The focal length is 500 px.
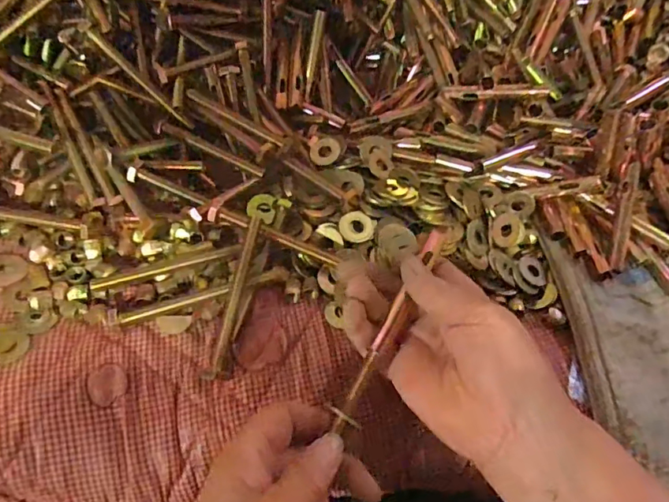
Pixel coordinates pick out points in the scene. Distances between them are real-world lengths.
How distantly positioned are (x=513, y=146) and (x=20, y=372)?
37.3 cm

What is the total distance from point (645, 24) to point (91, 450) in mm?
580

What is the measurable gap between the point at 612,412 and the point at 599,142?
0.660 feet

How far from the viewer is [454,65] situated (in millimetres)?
451

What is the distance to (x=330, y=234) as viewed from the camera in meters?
0.347

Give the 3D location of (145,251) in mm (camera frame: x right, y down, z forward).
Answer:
(-137, 0, 361)

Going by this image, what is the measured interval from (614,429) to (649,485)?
0.286ft

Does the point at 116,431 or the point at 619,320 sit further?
the point at 619,320

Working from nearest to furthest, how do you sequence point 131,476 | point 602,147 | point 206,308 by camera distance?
1. point 131,476
2. point 206,308
3. point 602,147

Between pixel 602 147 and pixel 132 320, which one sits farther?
pixel 602 147

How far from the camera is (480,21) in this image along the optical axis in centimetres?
48.0

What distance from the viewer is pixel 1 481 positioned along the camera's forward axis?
0.276 metres

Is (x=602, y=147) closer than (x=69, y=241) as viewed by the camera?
No

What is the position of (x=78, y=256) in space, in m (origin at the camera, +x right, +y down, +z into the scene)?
(-0.174, 0.004, 0.338)

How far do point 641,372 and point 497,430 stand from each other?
0.149 meters

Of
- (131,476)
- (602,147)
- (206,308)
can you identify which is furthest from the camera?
(602,147)

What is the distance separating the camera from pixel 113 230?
1.177ft

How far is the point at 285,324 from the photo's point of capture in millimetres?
330

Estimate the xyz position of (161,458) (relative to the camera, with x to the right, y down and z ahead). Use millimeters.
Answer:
(-102, 122, 293)

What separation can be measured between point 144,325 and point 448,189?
23.0 cm

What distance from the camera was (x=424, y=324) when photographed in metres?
0.289

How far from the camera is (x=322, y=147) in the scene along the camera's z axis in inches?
15.47

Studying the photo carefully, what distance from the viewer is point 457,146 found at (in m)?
0.406
